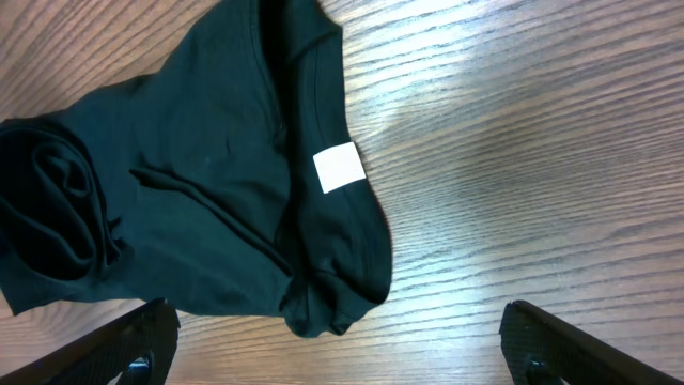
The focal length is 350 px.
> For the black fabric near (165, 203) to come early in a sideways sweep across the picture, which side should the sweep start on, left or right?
Left
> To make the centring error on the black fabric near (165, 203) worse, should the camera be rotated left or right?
Right
